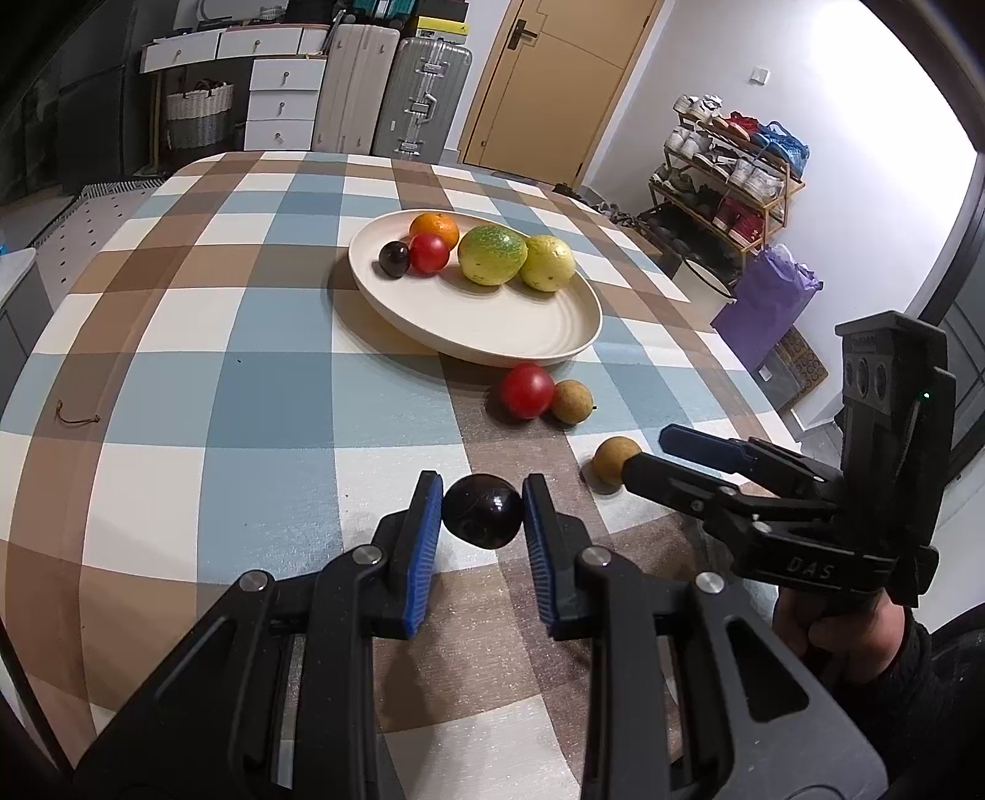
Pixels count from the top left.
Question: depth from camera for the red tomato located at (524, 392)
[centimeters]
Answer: 20.1 cm.

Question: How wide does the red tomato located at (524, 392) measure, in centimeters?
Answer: 3.0 cm.

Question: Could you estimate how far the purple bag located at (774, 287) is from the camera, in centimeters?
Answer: 100.2 cm.

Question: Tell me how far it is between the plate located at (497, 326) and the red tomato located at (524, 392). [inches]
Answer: 3.0 in.

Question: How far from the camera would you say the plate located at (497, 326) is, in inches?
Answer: 10.3 in.

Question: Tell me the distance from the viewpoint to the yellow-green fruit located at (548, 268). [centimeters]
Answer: 28.4 cm.

